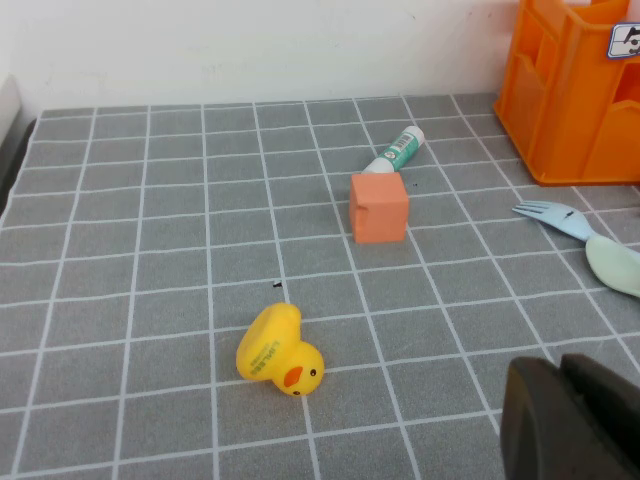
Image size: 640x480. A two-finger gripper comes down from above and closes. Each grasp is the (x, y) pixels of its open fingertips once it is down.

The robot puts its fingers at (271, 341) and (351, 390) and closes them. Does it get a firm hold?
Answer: No

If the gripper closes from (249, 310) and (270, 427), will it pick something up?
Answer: Yes

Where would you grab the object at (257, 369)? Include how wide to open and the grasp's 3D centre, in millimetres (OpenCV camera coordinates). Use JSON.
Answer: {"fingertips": [[218, 364], [341, 358]], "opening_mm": 70, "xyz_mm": [-20, 65, 345]}

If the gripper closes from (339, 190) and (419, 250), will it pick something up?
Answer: Yes

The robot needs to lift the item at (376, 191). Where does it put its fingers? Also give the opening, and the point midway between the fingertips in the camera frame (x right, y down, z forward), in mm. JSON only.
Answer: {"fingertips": [[336, 219], [414, 217]], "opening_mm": 58, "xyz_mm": [44, -22, 448]}

